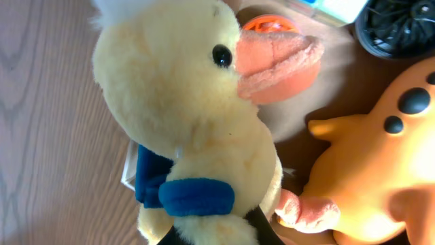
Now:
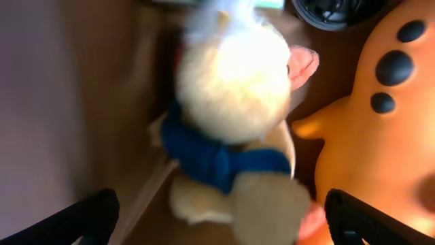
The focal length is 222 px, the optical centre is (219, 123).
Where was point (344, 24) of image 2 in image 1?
[388, 55]
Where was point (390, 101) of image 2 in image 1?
[400, 125]
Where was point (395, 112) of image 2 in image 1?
[400, 135]
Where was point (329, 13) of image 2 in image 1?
[381, 41]
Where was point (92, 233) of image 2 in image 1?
on the gripper
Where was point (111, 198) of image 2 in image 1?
on the gripper
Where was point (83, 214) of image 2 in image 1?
on the gripper
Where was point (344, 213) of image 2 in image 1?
on the gripper
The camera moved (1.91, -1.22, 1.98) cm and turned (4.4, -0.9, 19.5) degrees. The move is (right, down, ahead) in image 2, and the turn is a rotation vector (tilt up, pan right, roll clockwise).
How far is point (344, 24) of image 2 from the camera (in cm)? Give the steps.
In image 1: (388, 55)
Lens distortion: small
With the camera's turn undone = (388, 55) rotated by (-4.4, 0.9, -19.5) degrees = (359, 21)
Disparity in x = 359 - 344 = 15 px
Pixels from centre = 359 - 219 = 140 px
Depth = (focal length * move right - pixels from centre * move ahead) / disparity = (222 * 1.91 - 140 * 1.98) / 15 = (424.02 - 277.2) / 15 = 146.82 / 15 = 9.8 cm
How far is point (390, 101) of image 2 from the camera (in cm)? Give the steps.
In image 1: (400, 125)
Lens distortion: small
With the camera's turn undone = (400, 125) rotated by (-4.4, 0.9, -19.5) degrees = (398, 80)
Disparity in y = 80 - 101 = -21 px
Pixels from centre = 80 - 123 = -43 px
Depth = (focal length * move down - pixels from centre * move ahead) / disparity = (222 * (-1.22) - (-43) * 1.98) / (-21) = (-270.84 - (-85.14)) / (-21) = -185.7 / (-21) = 8.8 cm
